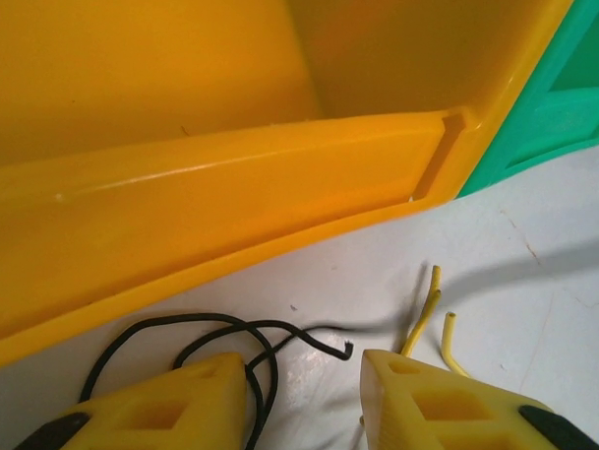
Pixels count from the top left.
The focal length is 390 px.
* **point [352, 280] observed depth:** 12 centimeters
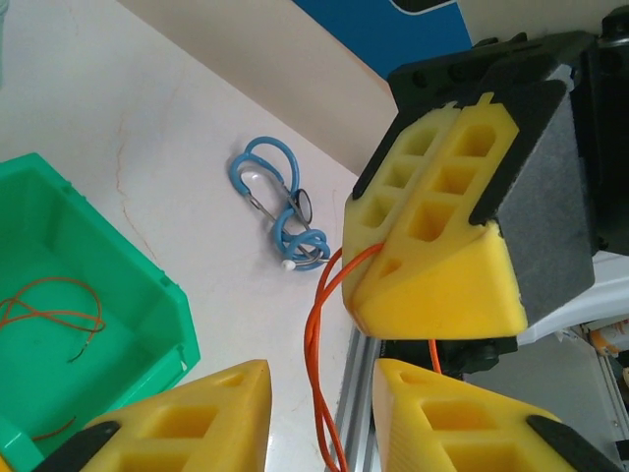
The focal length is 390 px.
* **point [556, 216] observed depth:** 9 centimeters
